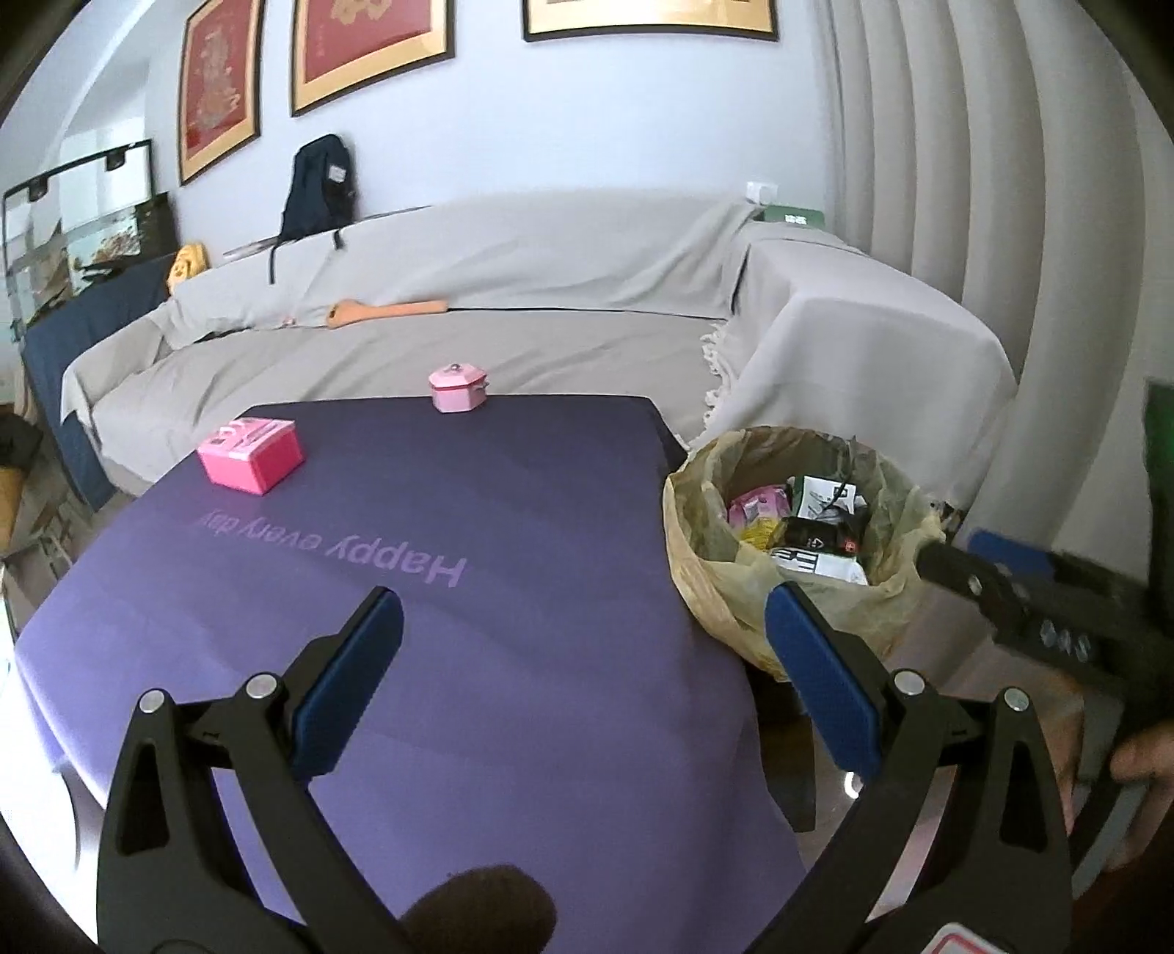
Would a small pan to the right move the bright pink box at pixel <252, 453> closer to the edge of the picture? yes
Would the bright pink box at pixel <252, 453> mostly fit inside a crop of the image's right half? no
